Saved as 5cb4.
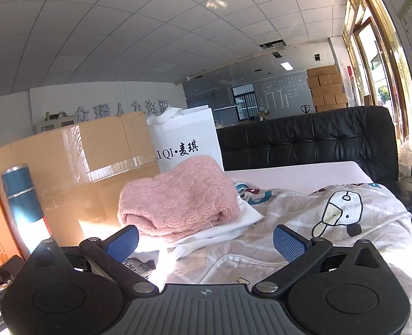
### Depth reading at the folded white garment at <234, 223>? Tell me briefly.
Somewhere near 33.0 cm.

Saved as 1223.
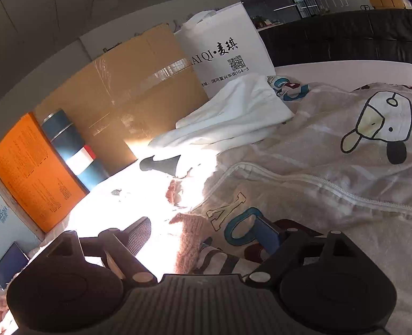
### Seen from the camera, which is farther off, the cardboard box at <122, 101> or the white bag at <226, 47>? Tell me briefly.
That would be the white bag.

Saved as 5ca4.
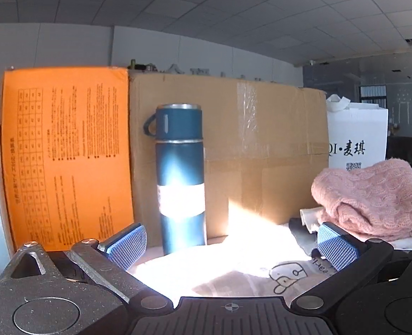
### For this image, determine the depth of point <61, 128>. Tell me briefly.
33.3 cm from the camera.

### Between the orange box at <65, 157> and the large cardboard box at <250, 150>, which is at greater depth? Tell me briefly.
I think the large cardboard box.

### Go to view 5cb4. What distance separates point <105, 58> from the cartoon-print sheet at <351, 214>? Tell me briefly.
Straight line: 395.0 cm.

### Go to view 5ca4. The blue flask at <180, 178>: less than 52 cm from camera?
Yes.

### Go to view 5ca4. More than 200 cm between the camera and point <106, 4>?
Yes.

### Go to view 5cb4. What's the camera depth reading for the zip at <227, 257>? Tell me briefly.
Somewhere near 26.4 cm.

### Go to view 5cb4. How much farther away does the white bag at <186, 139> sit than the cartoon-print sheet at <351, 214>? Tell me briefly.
By about 41.1 cm.

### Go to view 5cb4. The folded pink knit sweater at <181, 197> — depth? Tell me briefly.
That's 33.4 cm.

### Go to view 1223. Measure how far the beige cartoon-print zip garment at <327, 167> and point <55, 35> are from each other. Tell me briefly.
The distance is about 383.9 cm.

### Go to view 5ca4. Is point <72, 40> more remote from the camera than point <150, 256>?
Yes.

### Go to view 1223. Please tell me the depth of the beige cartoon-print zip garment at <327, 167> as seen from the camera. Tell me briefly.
Roughly 14.5 cm from the viewpoint.

